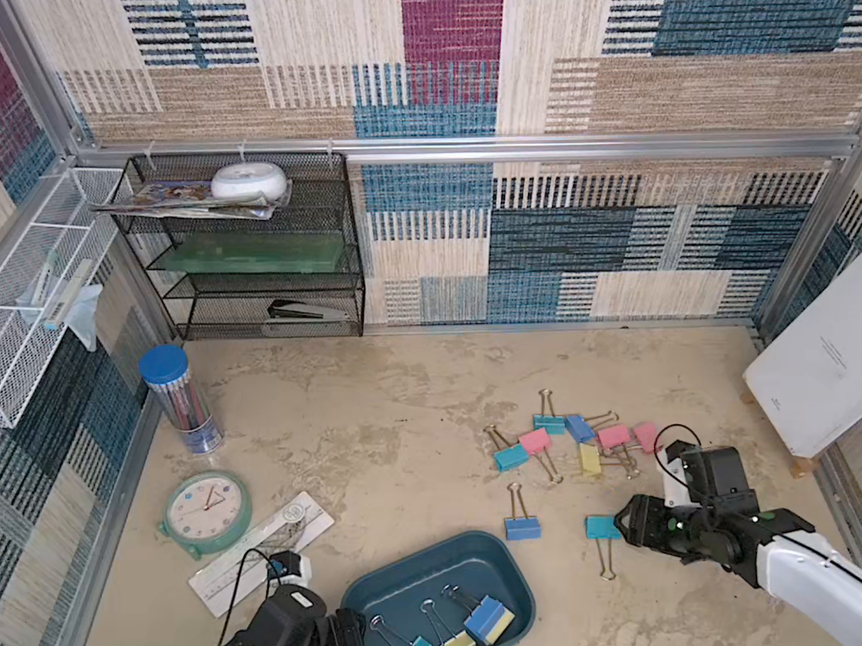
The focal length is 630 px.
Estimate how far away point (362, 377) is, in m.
1.16
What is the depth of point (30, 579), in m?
0.85
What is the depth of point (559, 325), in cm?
126.5
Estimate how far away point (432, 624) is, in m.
0.86
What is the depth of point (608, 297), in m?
1.23
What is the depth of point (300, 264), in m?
0.95
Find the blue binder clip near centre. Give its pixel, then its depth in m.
(490, 621), 0.828 m
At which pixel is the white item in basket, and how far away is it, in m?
(81, 317), 0.791 m
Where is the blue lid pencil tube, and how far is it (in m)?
(166, 370), 0.914 m
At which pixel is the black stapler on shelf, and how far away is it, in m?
(280, 308), 1.123 m
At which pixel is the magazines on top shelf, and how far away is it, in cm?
(232, 193), 88.4 cm
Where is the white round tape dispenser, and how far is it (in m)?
(242, 180), 0.912 m
